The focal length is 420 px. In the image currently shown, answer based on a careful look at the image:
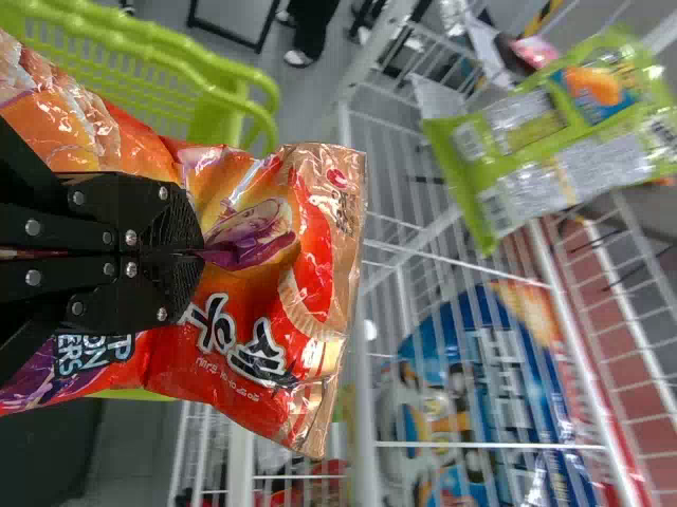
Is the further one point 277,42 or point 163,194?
point 277,42

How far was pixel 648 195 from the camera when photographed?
1204mm

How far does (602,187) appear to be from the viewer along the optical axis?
0.387 m

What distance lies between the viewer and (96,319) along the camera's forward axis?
0.114 meters

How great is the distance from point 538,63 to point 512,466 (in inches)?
50.86

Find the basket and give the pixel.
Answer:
[201,58]

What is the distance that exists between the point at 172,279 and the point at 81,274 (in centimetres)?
4.0

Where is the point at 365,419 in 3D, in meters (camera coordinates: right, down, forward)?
(0.015, 0.111, 0.272)

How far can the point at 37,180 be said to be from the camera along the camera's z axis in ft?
0.317

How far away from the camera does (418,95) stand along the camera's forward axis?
2275 mm

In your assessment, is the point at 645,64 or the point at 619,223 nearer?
the point at 645,64

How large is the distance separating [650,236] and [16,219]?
136.2 centimetres

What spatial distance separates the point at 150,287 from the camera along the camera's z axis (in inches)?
5.28

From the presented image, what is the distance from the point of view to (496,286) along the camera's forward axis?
1.495 ft

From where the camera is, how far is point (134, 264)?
0.127m

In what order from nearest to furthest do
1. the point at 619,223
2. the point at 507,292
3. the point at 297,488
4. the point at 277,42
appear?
the point at 507,292 < the point at 297,488 < the point at 619,223 < the point at 277,42

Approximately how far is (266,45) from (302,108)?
1.297 feet

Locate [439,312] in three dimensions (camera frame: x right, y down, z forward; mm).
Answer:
(114, 73, 494)
